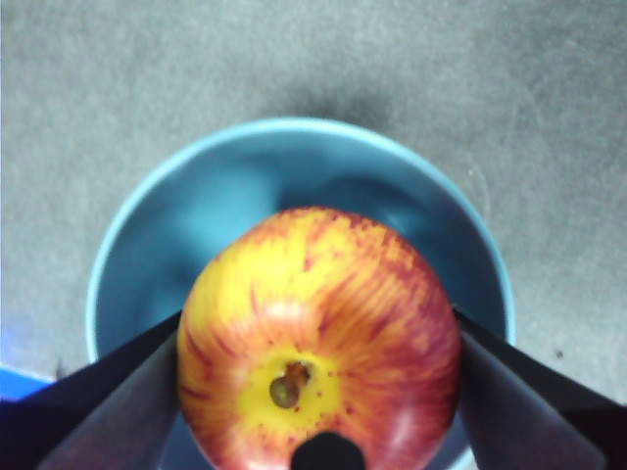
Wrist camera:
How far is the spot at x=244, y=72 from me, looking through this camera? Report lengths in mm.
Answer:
roughly 172 mm
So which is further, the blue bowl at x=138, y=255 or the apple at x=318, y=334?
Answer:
the blue bowl
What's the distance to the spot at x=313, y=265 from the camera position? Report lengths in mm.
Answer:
roughly 90 mm
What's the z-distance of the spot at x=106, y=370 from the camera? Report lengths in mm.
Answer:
roughly 90 mm
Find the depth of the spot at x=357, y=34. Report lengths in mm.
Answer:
roughly 169 mm
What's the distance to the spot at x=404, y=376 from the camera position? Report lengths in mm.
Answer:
roughly 89 mm
